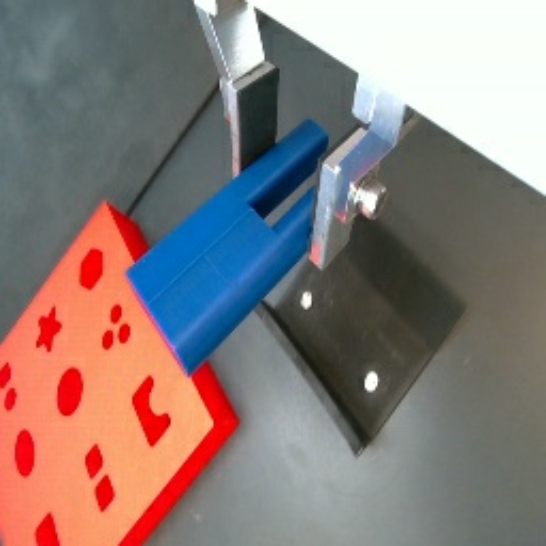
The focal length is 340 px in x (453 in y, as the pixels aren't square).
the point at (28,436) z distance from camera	33.6 cm
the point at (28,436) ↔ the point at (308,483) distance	28.3 cm
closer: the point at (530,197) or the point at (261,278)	The point at (261,278)
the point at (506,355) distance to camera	24.7 cm
